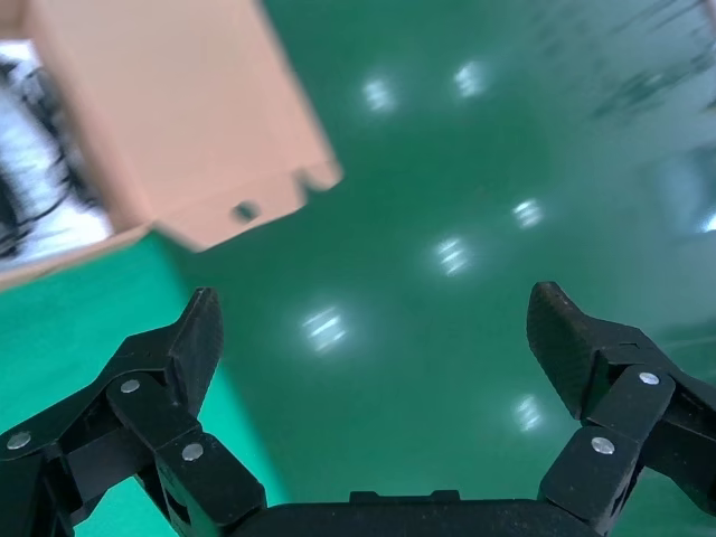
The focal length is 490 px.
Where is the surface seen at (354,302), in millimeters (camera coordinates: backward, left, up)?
(-632, 6, -44)

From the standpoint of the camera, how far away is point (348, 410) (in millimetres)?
580

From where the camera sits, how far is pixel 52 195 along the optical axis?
1.408 feet

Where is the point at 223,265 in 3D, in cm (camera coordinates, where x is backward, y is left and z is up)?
(-52.7, 14.7, 0.3)

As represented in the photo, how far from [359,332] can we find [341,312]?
0.04m

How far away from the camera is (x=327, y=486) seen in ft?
1.75

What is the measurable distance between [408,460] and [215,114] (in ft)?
1.54

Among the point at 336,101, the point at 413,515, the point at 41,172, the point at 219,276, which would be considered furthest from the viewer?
the point at 336,101

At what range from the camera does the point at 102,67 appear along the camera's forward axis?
43.2 cm

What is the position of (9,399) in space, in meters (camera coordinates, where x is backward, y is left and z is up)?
(-0.375, 0.277, -0.105)

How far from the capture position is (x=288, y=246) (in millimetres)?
587

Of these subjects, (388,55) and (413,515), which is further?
(388,55)

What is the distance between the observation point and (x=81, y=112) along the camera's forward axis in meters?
0.43

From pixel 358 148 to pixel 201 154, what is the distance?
29.2 cm

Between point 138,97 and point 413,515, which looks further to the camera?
point 138,97

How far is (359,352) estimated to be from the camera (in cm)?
61.6

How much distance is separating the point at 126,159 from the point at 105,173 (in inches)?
1.27

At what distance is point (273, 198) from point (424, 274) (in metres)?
0.30

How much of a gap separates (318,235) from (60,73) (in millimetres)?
319

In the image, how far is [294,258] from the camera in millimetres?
589

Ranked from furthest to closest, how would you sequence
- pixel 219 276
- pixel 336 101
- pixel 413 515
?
pixel 336 101
pixel 219 276
pixel 413 515

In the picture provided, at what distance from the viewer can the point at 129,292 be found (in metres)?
0.46
